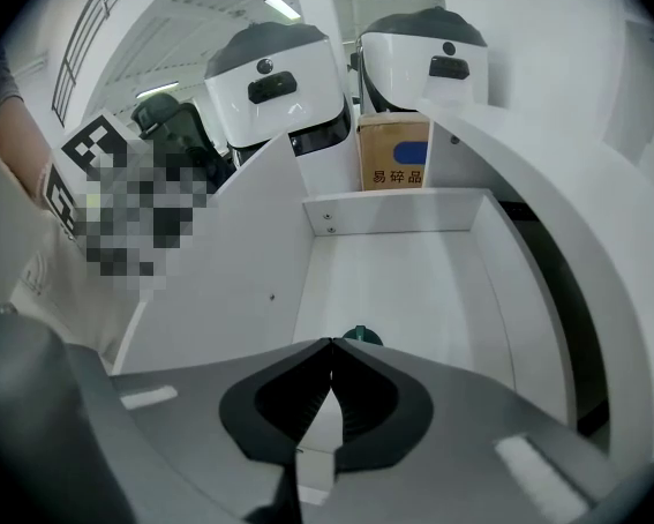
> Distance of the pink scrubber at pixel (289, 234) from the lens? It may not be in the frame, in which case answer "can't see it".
can't see it
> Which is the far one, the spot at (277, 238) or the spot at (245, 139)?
The spot at (245, 139)
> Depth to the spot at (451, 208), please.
9.1in
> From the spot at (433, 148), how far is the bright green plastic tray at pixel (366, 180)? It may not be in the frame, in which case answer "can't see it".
can't see it
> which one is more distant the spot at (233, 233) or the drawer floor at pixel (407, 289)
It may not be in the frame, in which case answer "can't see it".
The drawer floor at pixel (407, 289)
